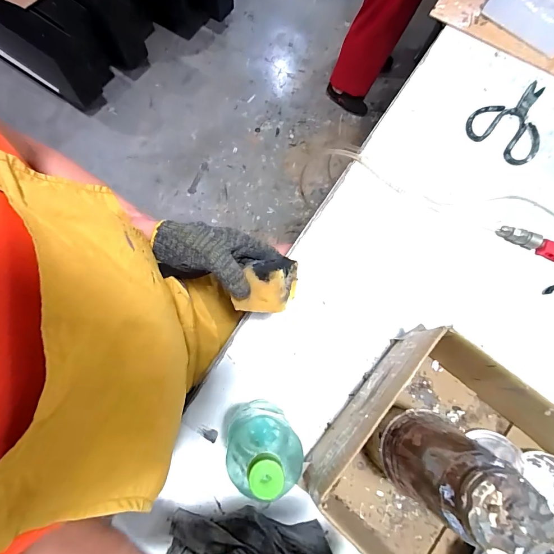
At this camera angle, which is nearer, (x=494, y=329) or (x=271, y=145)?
(x=494, y=329)

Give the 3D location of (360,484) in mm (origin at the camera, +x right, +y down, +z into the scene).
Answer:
(111, 277, 440)

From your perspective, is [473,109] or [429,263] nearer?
[429,263]

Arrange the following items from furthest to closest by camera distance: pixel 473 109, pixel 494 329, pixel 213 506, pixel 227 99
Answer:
pixel 227 99, pixel 473 109, pixel 494 329, pixel 213 506

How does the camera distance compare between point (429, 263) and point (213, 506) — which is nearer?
point (213, 506)

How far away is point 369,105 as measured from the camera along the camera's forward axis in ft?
5.685

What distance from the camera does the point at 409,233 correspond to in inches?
21.54

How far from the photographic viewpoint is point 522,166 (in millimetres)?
587

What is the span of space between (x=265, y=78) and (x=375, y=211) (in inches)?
60.46

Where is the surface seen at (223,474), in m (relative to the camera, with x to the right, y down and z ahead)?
(-0.073, 0.269, 0.444)

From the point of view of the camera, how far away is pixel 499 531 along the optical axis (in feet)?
0.735

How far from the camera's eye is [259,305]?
36.9 cm

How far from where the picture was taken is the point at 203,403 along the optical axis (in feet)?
1.537

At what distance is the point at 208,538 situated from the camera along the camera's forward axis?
0.409m

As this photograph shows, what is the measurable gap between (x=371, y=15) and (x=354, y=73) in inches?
10.21

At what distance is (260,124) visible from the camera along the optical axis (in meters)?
1.625

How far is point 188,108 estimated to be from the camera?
62.88 inches

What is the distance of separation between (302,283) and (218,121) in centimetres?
139.8

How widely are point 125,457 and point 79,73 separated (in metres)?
1.777

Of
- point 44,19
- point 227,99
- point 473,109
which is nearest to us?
point 473,109

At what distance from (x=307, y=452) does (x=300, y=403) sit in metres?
0.063

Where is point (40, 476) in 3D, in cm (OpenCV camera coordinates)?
(-13.2, 11.2, 18.0)

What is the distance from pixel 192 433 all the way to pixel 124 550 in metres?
0.180
